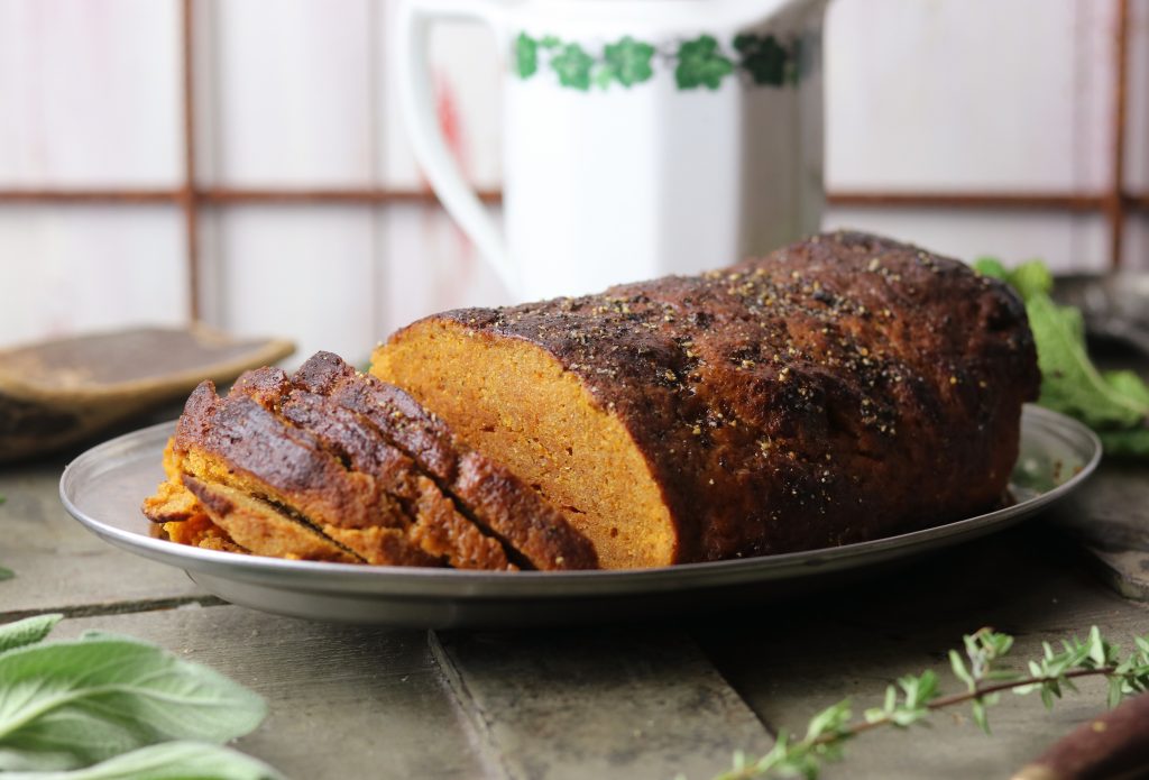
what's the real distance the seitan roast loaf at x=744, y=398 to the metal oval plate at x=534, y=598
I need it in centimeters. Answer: roughly 11.6 centimeters
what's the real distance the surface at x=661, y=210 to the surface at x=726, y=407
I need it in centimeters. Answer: roughly 23.8 centimeters
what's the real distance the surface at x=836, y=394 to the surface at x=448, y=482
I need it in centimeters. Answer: roughly 14.0 centimeters
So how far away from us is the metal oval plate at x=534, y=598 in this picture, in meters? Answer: roughly 0.566 meters
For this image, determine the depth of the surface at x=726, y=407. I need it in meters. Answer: roughly 0.643 meters
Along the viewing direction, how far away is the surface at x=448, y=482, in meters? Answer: roughly 0.605 meters
